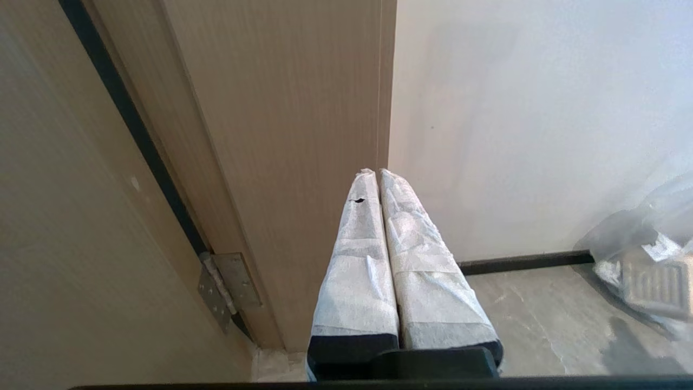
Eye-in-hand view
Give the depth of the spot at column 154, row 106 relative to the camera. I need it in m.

Roughly 0.37m from the viewpoint.

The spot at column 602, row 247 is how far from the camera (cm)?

Depth: 81cm.

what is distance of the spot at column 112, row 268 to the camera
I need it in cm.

Close to 34cm.

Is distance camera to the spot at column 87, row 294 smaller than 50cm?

Yep.

